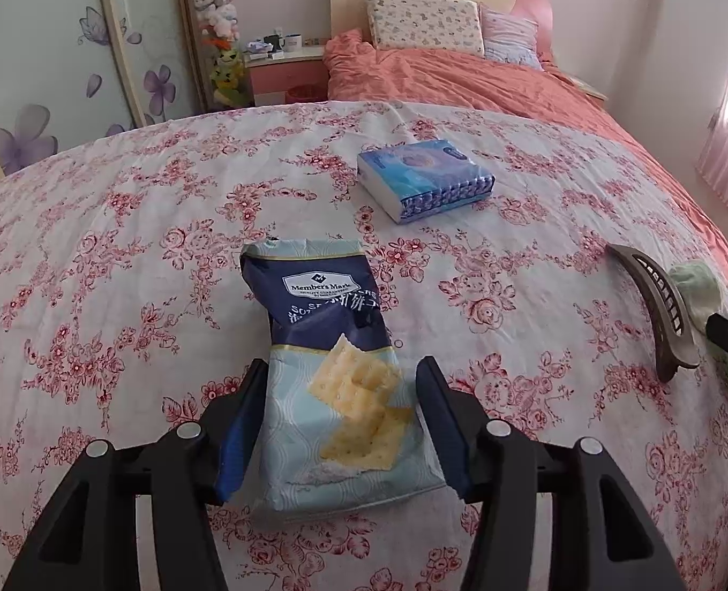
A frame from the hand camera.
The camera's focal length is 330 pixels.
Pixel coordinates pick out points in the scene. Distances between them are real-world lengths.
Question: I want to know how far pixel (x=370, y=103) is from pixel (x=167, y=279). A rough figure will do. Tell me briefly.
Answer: The distance is about 255 mm.

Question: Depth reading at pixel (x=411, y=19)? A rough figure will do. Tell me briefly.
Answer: Roughly 1330 mm from the viewpoint.

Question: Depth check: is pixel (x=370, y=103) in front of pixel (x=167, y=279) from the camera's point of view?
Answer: No.

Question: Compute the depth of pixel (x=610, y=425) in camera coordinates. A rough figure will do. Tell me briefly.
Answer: Approximately 114 mm.

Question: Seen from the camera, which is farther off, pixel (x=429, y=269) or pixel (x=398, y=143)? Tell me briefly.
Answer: Looks like pixel (x=398, y=143).

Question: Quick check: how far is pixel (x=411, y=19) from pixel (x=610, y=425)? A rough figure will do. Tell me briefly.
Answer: Straight line: 1992 mm.

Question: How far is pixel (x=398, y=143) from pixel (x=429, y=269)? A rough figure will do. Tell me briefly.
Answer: Around 131 mm, point to point.

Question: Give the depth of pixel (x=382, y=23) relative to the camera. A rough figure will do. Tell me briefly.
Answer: Pixel (x=382, y=23) sits about 1333 mm away.

